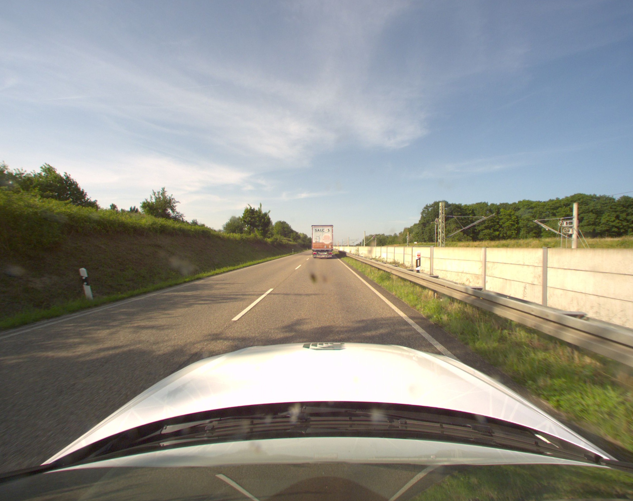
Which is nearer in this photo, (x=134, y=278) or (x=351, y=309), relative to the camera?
(x=351, y=309)

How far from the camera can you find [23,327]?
16.6 ft

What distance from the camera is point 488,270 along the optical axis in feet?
58.9

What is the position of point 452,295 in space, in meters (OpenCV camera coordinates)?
(2.94, 0.95, 5.47)

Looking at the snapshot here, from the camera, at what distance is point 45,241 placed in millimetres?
9891

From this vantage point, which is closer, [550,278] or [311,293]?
[311,293]

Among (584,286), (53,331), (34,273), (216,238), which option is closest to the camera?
(53,331)

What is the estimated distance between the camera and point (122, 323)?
531 cm

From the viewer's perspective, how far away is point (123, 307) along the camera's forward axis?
6.60m

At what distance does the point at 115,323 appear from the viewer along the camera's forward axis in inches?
204

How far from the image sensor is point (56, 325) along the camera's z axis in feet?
16.8

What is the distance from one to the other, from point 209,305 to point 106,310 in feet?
7.82

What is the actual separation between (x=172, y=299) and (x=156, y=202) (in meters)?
37.3

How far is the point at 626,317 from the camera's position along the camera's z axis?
32.0 ft

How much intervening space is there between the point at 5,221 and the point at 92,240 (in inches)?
167

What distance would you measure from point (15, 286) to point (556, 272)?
2165 cm

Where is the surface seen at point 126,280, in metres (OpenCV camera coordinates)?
(-8.47, 1.29, 11.49)

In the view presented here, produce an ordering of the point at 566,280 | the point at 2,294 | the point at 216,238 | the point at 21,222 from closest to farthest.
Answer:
the point at 2,294 → the point at 21,222 → the point at 566,280 → the point at 216,238

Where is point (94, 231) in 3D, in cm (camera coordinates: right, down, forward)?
(-1167, -99, 1356)

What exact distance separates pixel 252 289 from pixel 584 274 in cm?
1453

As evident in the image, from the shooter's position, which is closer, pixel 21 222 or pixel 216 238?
pixel 21 222

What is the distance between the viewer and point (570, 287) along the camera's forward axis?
12.0 meters

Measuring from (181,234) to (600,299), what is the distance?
26.5 m
